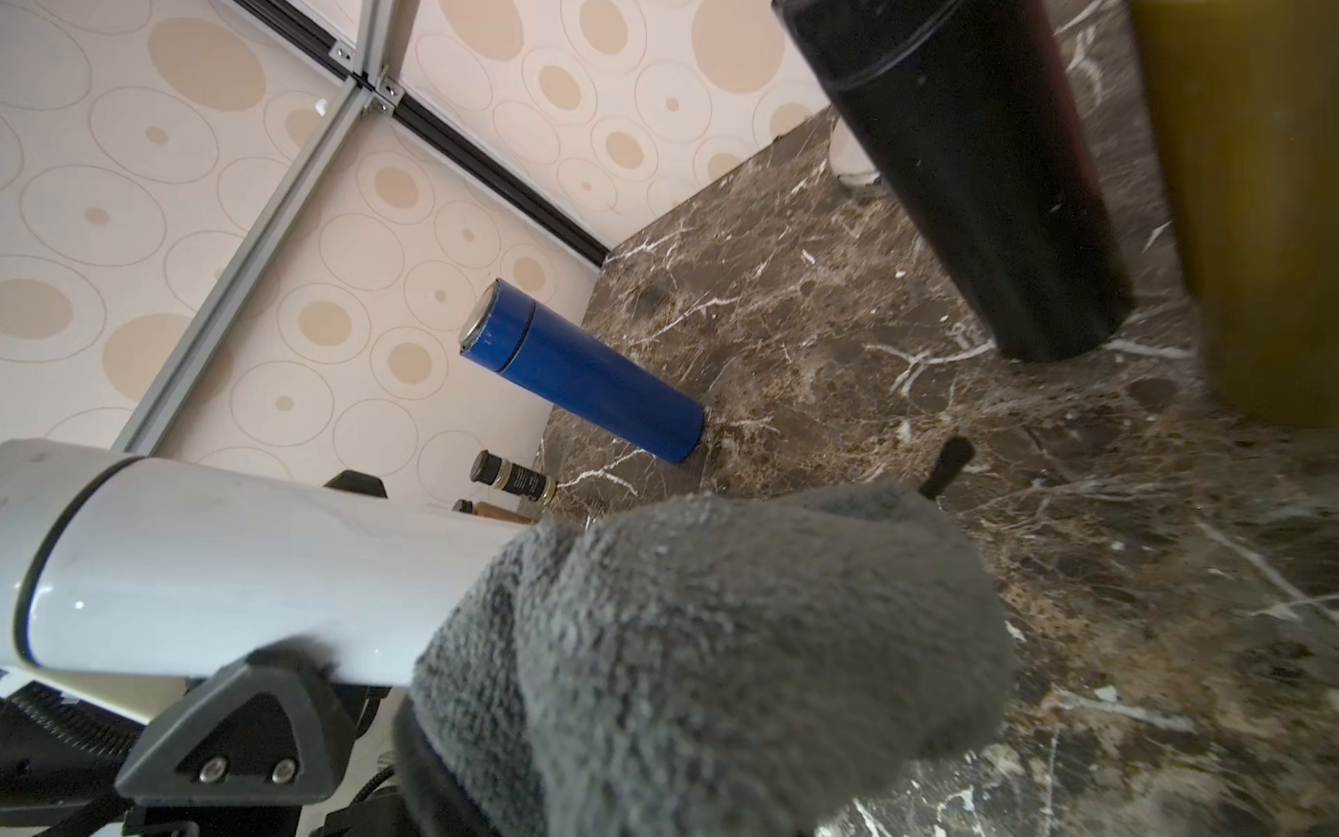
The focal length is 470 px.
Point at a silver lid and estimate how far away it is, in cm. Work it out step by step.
Pixel: (481, 312)
Edge pixels: (461, 349), (496, 280)
Span in the image = √((496 − 461)² + (349 − 280)²) = 77 px
True span ≈ 5.7 cm
Depth = focal length × true span / span in the image = 470 × 5.7 / 77 = 34.8 cm
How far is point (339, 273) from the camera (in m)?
0.656
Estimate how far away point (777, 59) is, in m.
0.519
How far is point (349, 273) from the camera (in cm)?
66.3
